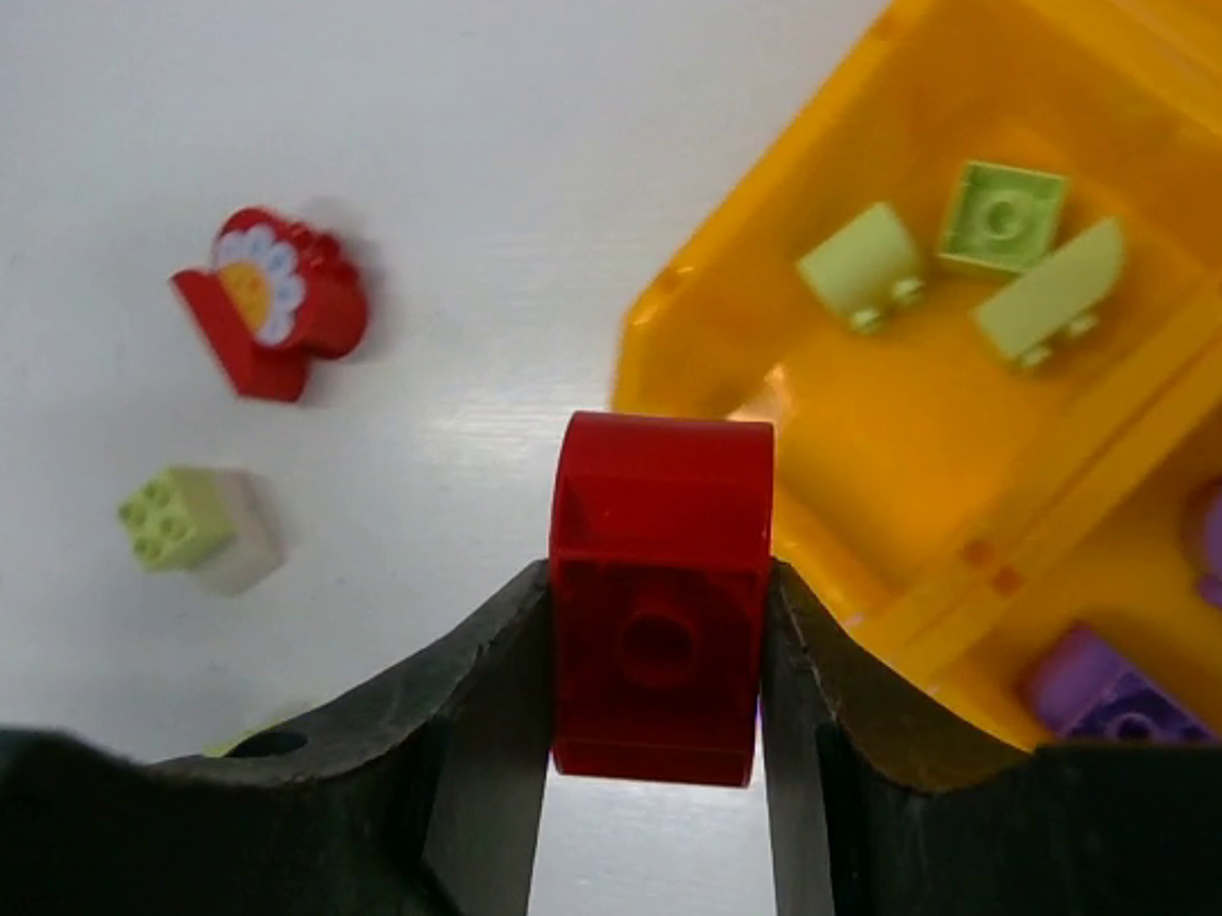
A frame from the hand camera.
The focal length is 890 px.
The pale green lego seen at (1003, 216) and the orange-yellow compartmented plastic tray seen at (928, 452): distance? Roughly is fine. Approx. 8 cm.
Need depth of the orange-yellow compartmented plastic tray seen at (928, 452) from the camera. Roughly is fine. Approx. 30 cm.
For a two-finger grasp, how wide is the pale green lego seen at (1003, 216)? Roughly is fine. Approx. 3 cm.
